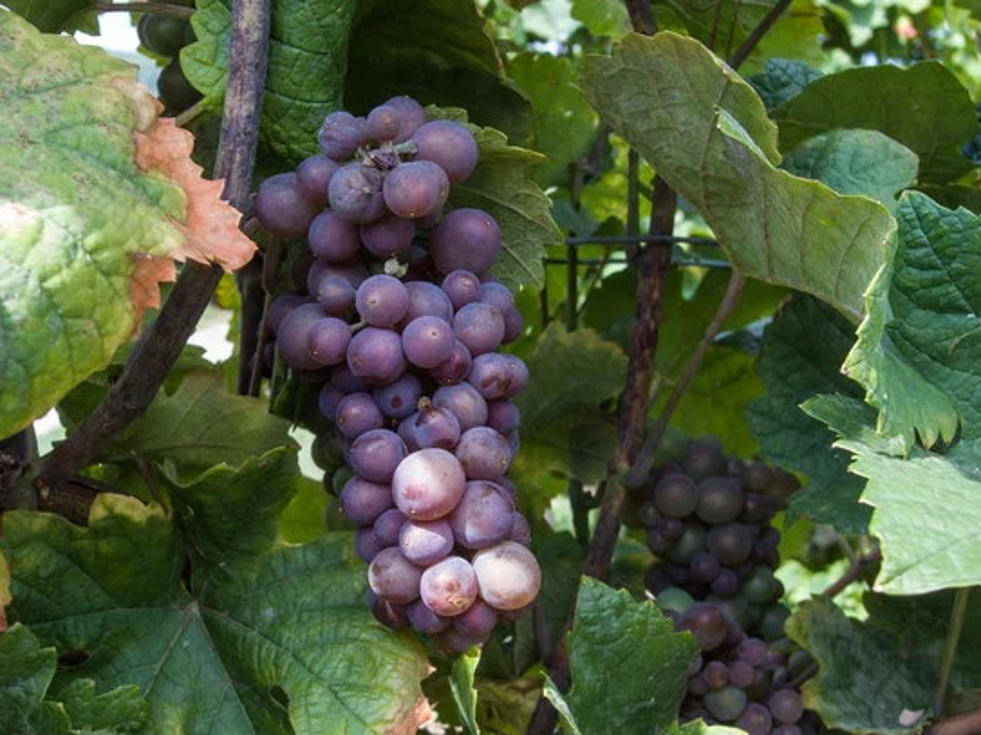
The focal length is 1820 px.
Width-wise, the bunch of purple grapes at pixel [407, 367] comes in at three inches.
The longest side of the bunch of purple grapes at pixel [407, 367] is approximately six inches.
Straight-line distance, the vine leaf at pixel [228, 636] to the bunch of purple grapes at pixel [407, 367]: four inches.
